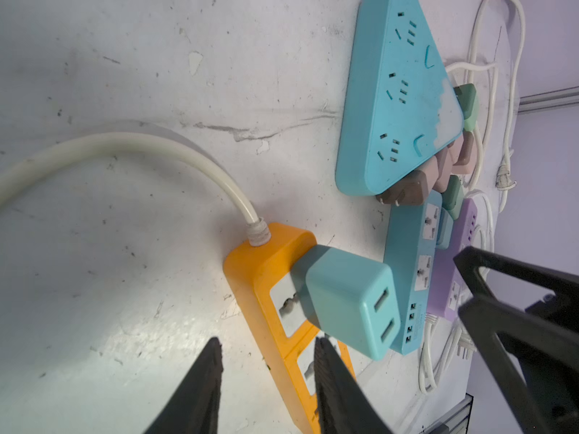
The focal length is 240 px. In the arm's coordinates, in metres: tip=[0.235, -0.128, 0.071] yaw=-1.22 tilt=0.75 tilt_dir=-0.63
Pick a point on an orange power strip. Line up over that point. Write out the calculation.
Orange power strip: pixel (253, 274)
Spot straight below the gripper: (207, 302)
Gap right in the picture ≈ 0.012 m
Gap up in the picture ≈ 0.020 m
Picture right, in the arm's axes = (cos(yaw), sin(yaw)) = (cos(-1.22), sin(-1.22)) = (0.344, -0.939)
Picture up, in the arm's axes = (-sin(yaw), cos(yaw)) = (0.939, 0.344)
Move = gap right · picture right + gap up · picture up = 0.012 · (0.344, -0.939) + 0.020 · (0.939, 0.344) = (0.023, -0.004) m
Goal = tip + move = (0.235, -0.128) + (0.023, -0.004) = (0.258, -0.132) m
Distance to move = √(0.023² + (-0.004)²) = 0.023 m
Lined up before moving (within 0.02 m)? 0.023 ≥ 0.02, so no
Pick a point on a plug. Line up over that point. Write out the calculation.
Plug: pixel (348, 301)
Spot straight below the gripper: (207, 302)
Gap right in the picture ≈ 0.033 m
Gap up in the picture ≈ 0.015 m
Picture right, in the arm's axes = (cos(yaw), sin(yaw)) = (cos(-1.22), sin(-1.22)) = (0.344, -0.939)
Picture up, in the arm's axes = (-sin(yaw), cos(yaw)) = (0.939, 0.344)
Move = gap right · picture right + gap up · picture up = 0.033 · (0.344, -0.939) + 0.015 · (0.939, 0.344) = (0.025, -0.026) m
Goal = tip + move = (0.235, -0.128) + (0.025, -0.026) = (0.260, -0.154) m
Distance to move = √(0.025² + (-0.026)²) = 0.036 m
Lined up before moving (within 0.02 m)? 0.036 ≥ 0.02, so no
